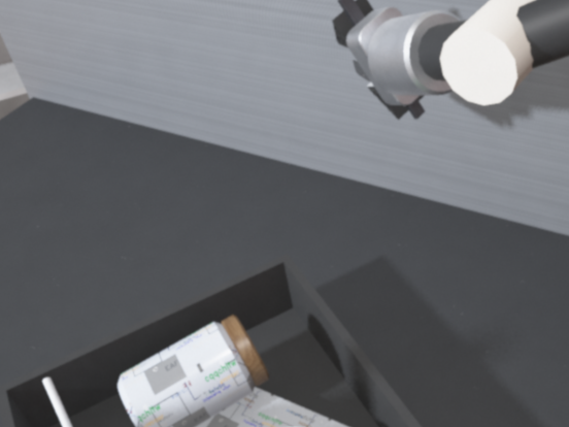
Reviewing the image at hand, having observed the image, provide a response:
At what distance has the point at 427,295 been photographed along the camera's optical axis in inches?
29.44

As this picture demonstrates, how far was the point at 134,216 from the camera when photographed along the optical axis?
0.928m

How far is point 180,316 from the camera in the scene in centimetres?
68.9

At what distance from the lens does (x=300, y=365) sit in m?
0.700

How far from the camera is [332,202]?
890 mm

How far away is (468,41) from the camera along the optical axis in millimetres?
461

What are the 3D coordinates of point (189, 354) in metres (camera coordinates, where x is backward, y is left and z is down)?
(-0.610, 0.083, 0.123)

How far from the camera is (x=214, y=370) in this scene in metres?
0.602

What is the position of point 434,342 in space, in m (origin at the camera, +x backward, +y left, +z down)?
(-0.699, -0.154, 0.133)

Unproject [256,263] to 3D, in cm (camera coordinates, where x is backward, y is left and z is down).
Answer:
(-82.6, 3.3, 6.0)

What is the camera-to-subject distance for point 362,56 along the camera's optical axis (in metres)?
0.607

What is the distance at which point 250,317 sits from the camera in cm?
73.7
